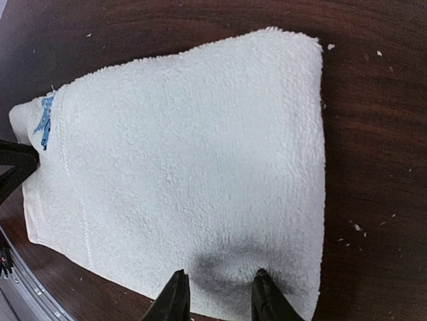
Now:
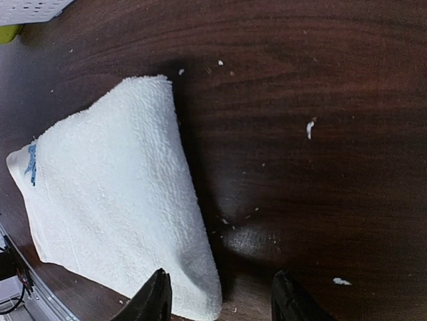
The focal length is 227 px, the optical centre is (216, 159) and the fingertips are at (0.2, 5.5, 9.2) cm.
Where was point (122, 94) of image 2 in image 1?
[266, 45]
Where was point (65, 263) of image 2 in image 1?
[69, 252]
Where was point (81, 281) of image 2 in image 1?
[89, 280]
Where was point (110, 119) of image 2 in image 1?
[234, 73]
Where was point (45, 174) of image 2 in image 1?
[63, 137]
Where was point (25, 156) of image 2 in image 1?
[37, 111]
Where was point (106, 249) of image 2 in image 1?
[154, 248]
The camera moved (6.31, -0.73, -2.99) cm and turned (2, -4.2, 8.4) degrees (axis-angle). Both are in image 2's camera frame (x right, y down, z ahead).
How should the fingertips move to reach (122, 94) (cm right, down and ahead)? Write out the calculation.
In image 1: (266, 45)
Lens distortion: too large to triangulate
Estimated depth ≈ 9.6 cm
Right of the camera ≈ -4.4 cm
Down from the camera ≈ -3.0 cm
From the fingertips = (right, down, depth) − fingertips = (-4.4, -3.0, 9.6) − (0.2, 5.5, 9.2) = (-4.6, -8.5, 0.4) cm
Between the fingers? no
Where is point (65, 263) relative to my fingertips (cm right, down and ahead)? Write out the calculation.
In image 1: (69, 252)
Lens distortion: too large to triangulate
Estimated depth ≈ 17.3 cm
Right of the camera ≈ -15.0 cm
Down from the camera ≈ 10.3 cm
From the fingertips = (right, down, depth) − fingertips = (-15.0, 10.3, 17.3) − (0.2, 5.5, 9.2) = (-15.2, 4.8, 8.1) cm
Between the fingers? no
